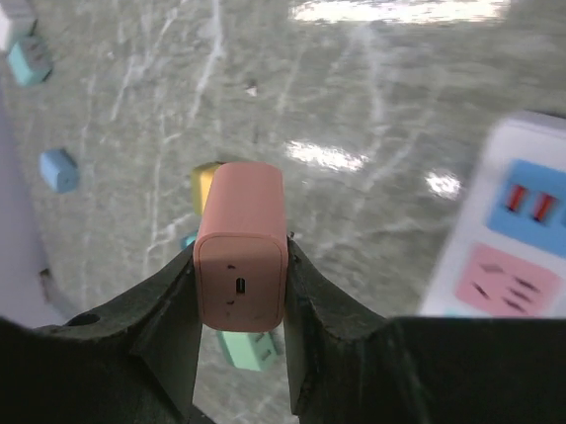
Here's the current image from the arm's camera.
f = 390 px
Work out how long the plug at [239, 211] is. Give it in centimetres. No need to be exact. Return JSON.
Answer: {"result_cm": 6}
teleop here, will the plug at [239, 211] fit between the pads at 6.1 centimetres open? Return JSON.
Answer: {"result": true}
What's the range from the camera to the plug at [239, 211], in centimetres? No need to be exact. Return JSON.
Answer: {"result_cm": 12}
